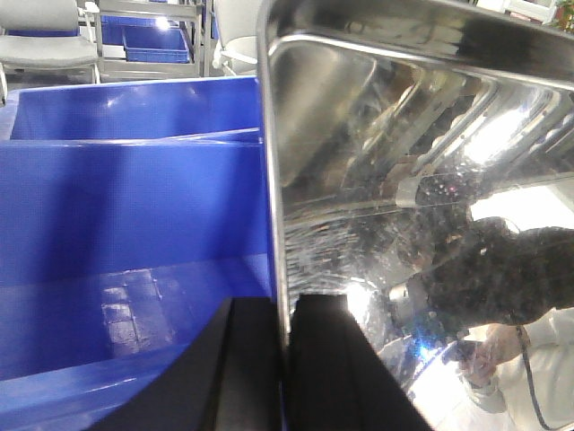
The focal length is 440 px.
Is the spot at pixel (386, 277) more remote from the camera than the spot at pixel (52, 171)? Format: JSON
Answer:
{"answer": false}
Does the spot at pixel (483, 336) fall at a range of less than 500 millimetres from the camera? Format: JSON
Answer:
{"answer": true}
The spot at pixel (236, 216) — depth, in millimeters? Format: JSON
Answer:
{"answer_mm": 566}
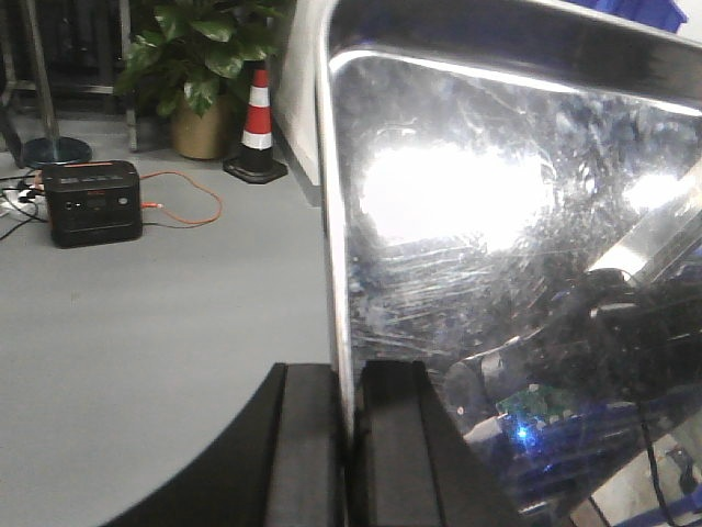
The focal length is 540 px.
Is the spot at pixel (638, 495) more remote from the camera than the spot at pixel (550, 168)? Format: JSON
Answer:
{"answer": true}
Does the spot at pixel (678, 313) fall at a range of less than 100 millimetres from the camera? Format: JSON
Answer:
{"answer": false}
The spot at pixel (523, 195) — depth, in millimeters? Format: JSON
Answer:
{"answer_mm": 215}
